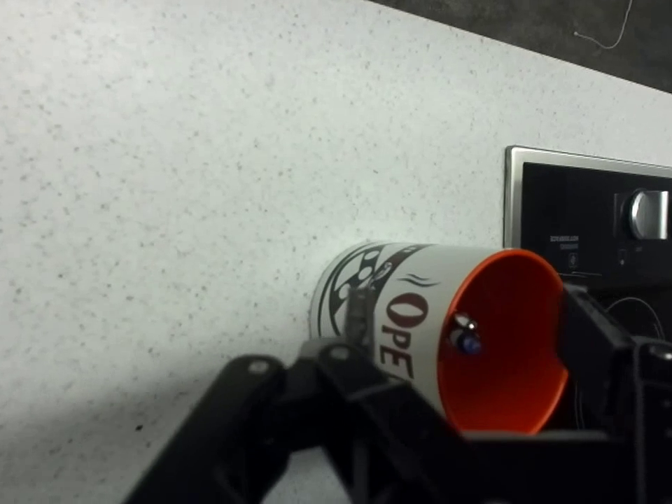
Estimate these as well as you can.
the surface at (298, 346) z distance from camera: 26 centimeters.
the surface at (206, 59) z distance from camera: 23 centimeters.
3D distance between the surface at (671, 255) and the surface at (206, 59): 43 centimeters.
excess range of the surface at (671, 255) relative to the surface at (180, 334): 22 centimeters.
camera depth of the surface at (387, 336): 20 centimeters.
